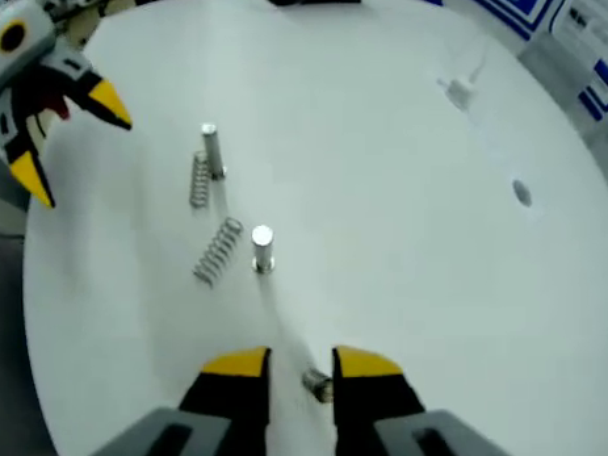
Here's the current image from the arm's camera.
Q1. How much distance separates the camera from the spot at x=381, y=42? Give it in centimetres. Leave out the unit.
A1. 39.2

Q2. What's the distance to the spot at x=423, y=130 from the camera position? Give it in centimetres. Leave out the unit.
A2. 30.0

Q3. Please compare the spot at x=155, y=245 and the spot at x=318, y=108 and say which is nearer to the camera.
A3. spot at x=155, y=245

